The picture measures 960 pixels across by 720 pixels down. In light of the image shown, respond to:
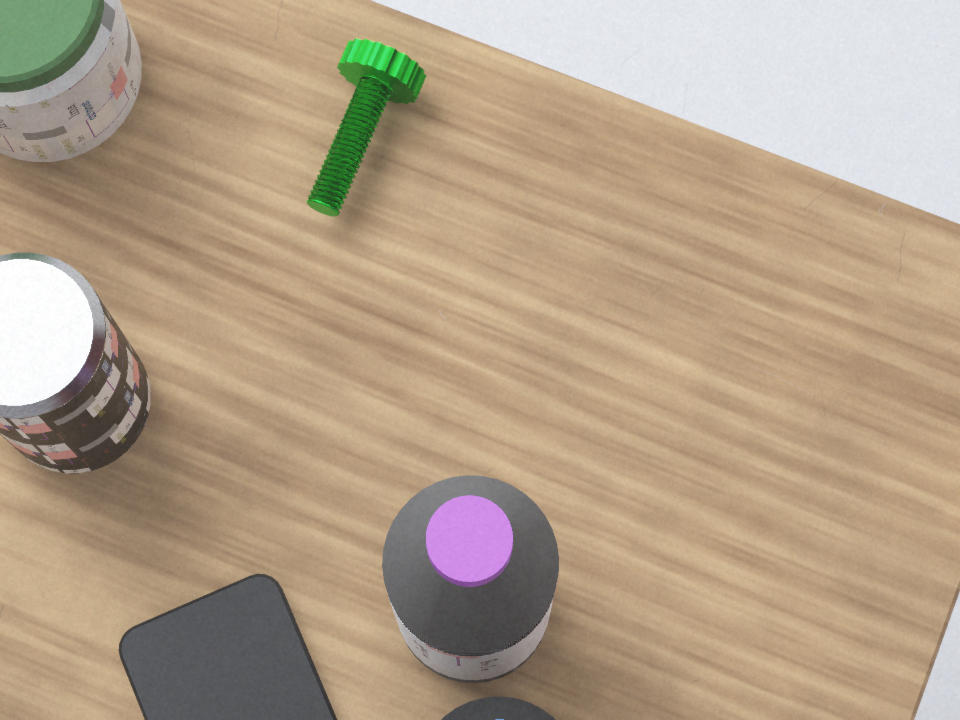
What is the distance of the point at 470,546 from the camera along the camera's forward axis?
0.731 meters

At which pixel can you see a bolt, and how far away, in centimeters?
(362, 115), 93.9 centimeters

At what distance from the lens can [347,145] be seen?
0.936 metres

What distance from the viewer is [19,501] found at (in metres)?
0.924

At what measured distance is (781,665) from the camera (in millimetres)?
906

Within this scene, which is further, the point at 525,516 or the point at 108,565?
the point at 108,565

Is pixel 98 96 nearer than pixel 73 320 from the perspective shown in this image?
No

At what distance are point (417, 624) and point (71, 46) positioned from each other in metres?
0.284

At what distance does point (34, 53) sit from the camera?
2.856ft

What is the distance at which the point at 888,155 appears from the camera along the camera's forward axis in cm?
175.9

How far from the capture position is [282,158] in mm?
961

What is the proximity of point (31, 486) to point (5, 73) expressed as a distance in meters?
0.181

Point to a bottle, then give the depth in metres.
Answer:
(471, 577), 0.729 metres

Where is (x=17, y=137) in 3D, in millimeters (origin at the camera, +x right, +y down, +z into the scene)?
(-201, -97, 924)

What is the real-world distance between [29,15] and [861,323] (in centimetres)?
38.1

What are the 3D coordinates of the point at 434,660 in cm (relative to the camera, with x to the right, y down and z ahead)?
(-1.8, 11.9, 84.6)

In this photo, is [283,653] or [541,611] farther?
[283,653]

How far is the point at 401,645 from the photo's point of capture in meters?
0.909

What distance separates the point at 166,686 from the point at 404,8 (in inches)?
39.25
